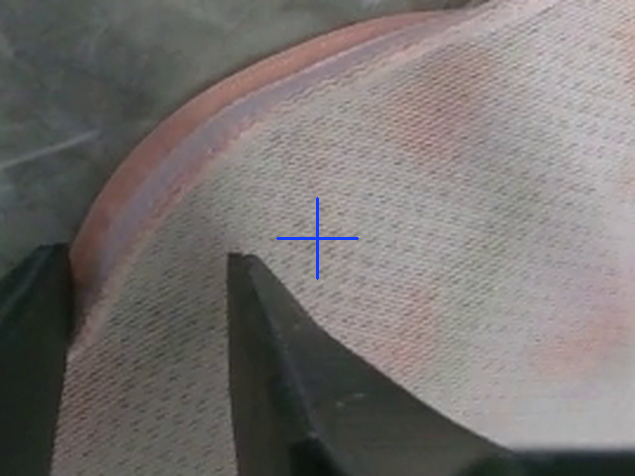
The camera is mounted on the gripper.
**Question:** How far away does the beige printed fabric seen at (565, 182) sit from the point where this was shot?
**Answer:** approximately 16.6 cm

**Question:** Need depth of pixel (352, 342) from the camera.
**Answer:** approximately 16.7 cm

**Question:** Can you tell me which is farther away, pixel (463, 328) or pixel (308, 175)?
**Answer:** pixel (463, 328)

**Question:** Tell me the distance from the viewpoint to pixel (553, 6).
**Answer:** approximately 15.3 cm

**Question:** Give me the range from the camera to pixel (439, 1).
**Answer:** approximately 15.4 cm

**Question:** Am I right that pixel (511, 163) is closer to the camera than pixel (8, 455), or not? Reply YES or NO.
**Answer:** NO

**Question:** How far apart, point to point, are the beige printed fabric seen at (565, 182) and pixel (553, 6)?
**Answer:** approximately 3.1 cm

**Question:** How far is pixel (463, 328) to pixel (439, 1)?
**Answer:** approximately 5.8 cm

